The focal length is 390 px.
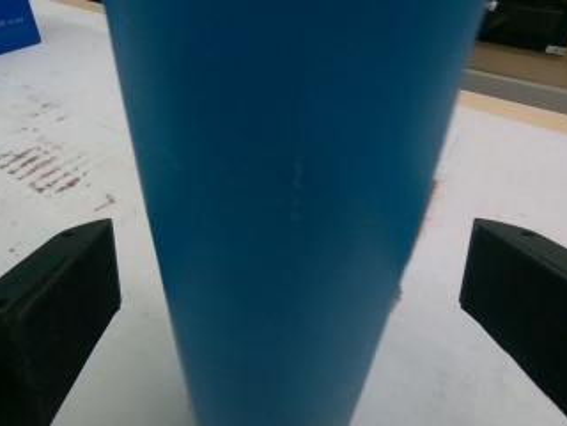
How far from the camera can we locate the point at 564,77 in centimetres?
174.9

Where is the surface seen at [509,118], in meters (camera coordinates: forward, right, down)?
(0.340, 0.190, -0.080)

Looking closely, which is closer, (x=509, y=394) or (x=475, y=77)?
(x=509, y=394)

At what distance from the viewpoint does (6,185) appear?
0.229 metres

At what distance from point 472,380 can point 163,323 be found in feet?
0.419

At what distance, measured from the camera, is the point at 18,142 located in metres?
0.265

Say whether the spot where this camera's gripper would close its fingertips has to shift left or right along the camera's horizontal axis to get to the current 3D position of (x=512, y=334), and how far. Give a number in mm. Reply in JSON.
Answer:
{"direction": "right", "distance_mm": 48}

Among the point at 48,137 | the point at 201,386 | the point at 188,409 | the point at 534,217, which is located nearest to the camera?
the point at 201,386

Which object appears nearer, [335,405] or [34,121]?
[335,405]

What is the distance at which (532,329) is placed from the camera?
80 mm

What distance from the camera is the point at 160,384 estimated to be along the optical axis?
0.145 metres

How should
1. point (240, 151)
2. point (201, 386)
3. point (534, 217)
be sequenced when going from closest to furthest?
point (240, 151), point (201, 386), point (534, 217)

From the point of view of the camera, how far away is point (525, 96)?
70.57 inches

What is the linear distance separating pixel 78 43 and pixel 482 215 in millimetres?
451

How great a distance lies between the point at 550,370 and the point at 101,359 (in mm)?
147

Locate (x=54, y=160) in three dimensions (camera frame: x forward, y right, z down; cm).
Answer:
(25.1, -15.7, -3.6)

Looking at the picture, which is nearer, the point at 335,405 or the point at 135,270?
the point at 335,405

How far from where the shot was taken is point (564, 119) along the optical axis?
13.67 inches

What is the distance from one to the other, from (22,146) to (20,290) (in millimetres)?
256

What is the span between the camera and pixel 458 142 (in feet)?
0.970

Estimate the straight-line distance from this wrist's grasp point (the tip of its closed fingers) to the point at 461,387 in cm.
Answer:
10.0

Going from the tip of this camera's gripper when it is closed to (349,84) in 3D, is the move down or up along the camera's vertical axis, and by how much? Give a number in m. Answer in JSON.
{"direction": "up", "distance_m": 0.018}

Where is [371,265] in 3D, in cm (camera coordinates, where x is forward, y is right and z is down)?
(5.3, 1.2, 0.7)

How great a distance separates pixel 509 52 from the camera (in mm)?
1844

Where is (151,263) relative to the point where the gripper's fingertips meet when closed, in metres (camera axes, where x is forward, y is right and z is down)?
(0.078, -0.067, 0.019)

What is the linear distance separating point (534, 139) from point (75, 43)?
0.471 meters

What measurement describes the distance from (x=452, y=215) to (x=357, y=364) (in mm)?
183
